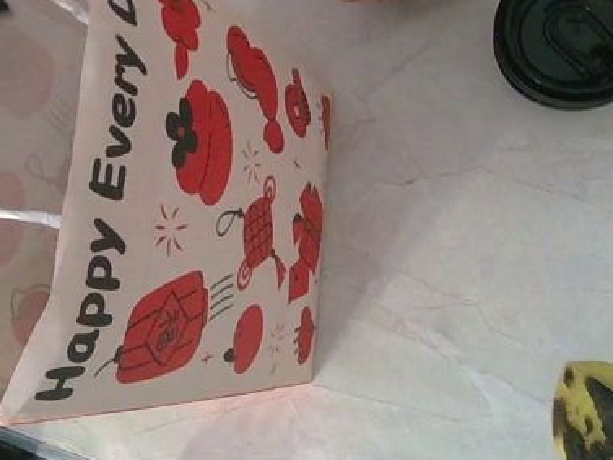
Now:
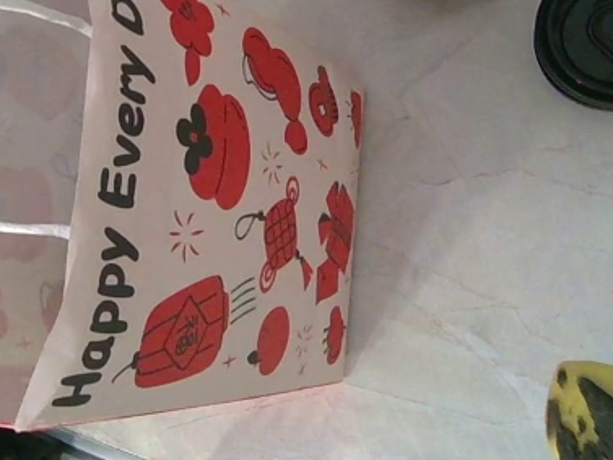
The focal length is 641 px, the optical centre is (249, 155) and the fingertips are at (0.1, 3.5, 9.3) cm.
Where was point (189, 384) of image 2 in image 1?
[167, 380]
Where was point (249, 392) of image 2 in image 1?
[223, 391]
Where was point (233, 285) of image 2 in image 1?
[212, 281]
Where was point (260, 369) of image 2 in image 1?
[235, 368]
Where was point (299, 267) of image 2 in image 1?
[274, 266]
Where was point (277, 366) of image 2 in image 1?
[250, 365]
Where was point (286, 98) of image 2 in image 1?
[265, 97]
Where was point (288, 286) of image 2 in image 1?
[263, 285]
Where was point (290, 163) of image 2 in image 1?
[268, 162]
